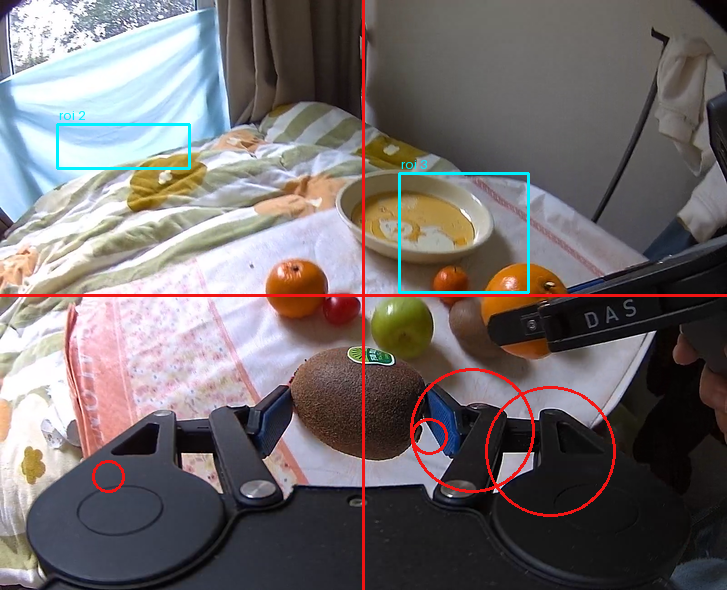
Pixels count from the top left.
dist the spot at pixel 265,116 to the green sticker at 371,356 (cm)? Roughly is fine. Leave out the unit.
132
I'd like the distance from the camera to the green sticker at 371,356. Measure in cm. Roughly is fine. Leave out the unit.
14
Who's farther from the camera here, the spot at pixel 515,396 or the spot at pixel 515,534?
spot at pixel 515,396
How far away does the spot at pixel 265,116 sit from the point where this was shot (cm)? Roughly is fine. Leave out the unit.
112
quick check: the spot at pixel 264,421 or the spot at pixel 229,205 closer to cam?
spot at pixel 264,421
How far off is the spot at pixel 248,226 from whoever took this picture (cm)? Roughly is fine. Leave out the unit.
68
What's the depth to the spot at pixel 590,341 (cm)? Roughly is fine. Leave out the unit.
10
